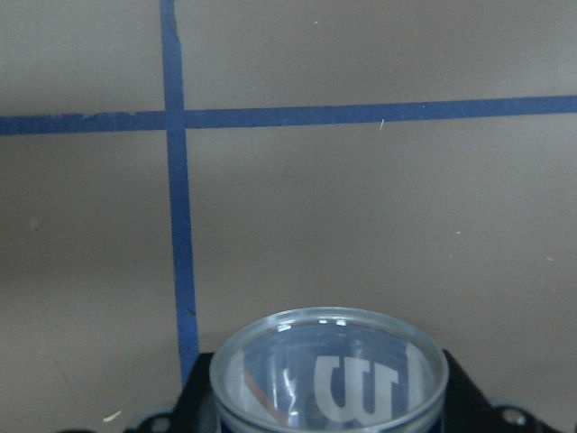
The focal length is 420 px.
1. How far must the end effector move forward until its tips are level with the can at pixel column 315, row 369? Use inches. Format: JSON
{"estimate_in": 2.7}
